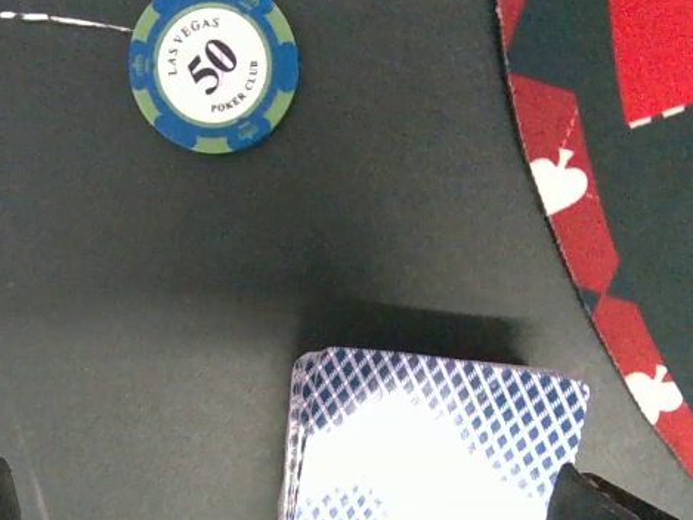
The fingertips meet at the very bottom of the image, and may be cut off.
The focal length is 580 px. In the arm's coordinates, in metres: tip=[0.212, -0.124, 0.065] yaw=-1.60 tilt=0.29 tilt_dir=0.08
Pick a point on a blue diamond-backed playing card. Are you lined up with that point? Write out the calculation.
Blue diamond-backed playing card: pixel (424, 460)
Spot straight below the gripper: (291, 423)
Offset right in the image ≈ 0.030 m
Offset up in the image ≈ -0.007 m
Image right, in the arm's axes = (cos(yaw), sin(yaw)) = (cos(-1.60), sin(-1.60)) = (-0.029, -1.000)
Image up, in the arm's axes = (-sin(yaw), cos(yaw)) = (1.000, -0.029)
Move = offset right × image right + offset up × image up = 0.030 × (-0.029, -1.000) + (-0.007) × (1.000, -0.029) = (-0.008, -0.030) m
New position = tip + move = (0.212, -0.124) + (-0.008, -0.030) = (0.204, -0.154) m
Distance to move = √((-0.008)² + (-0.030)²) = 0.031 m
Lined up (within 0.02 m)? 0.031 ≥ 0.02, so no
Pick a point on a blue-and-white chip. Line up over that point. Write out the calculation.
Blue-and-white chip: pixel (212, 53)
Spot straight below the gripper: (291, 423)
Offset right in the image ≈ -0.019 m
Offset up in the image ≈ 0.083 m
Image right, in the arm's axes = (cos(yaw), sin(yaw)) = (cos(-1.60), sin(-1.60)) = (-0.029, -1.000)
Image up, in the arm's axes = (-sin(yaw), cos(yaw)) = (1.000, -0.029)
Move = offset right × image right + offset up × image up = -0.019 × (-0.029, -1.000) + 0.083 × (1.000, -0.029) = (0.084, 0.017) m
New position = tip + move = (0.212, -0.124) + (0.084, 0.017) = (0.296, -0.107) m
Distance to move = √(0.084² + 0.017²) = 0.086 m
Lined up before moving (within 0.02 m)? 0.086 ≥ 0.02, so no
